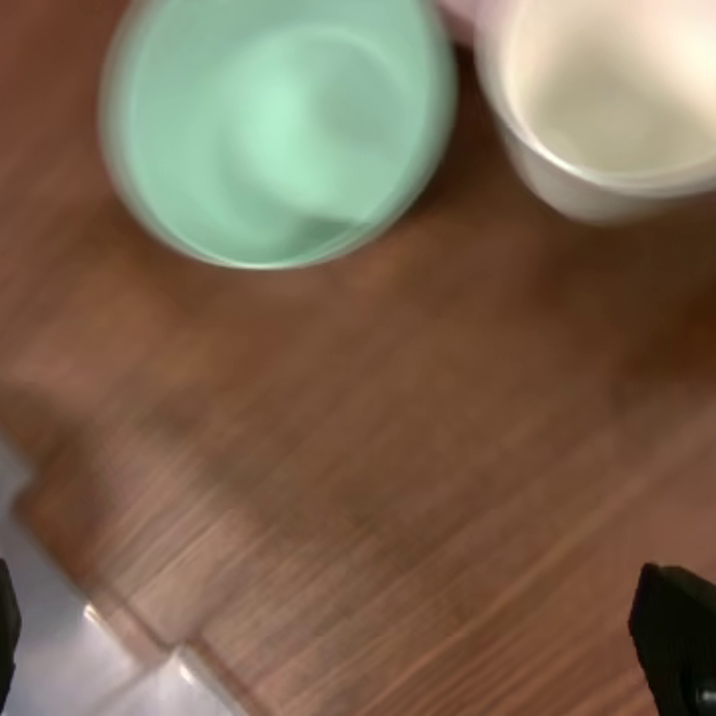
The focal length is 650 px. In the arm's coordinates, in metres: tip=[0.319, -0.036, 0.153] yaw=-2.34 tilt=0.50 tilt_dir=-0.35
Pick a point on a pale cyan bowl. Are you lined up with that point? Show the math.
Pale cyan bowl: at (277, 108)
Spot straight below the gripper: (432, 456)
Gap right in the picture: about -0.065 m
Gap up in the picture: about 0.143 m
Picture right, in the arm's axes = (cos(yaw), sin(yaw)) = (cos(-2.34), sin(-2.34)) = (-0.696, -0.718)
Picture up, in the arm's axes = (-sin(yaw), cos(yaw)) = (0.718, -0.696)
Move = gap right * picture right + gap up * picture up = -0.065 * (-0.696, -0.718) + 0.143 * (0.718, -0.696) = (0.148, -0.053) m
Target = tip + move = (0.319, -0.036) + (0.148, -0.053) = (0.467, -0.089) m
Length of the move = sqrt(0.148^2 + (-0.053)^2) = 0.157 m
Lined up (within 0.02 m)? 0.157 >= 0.02, so no
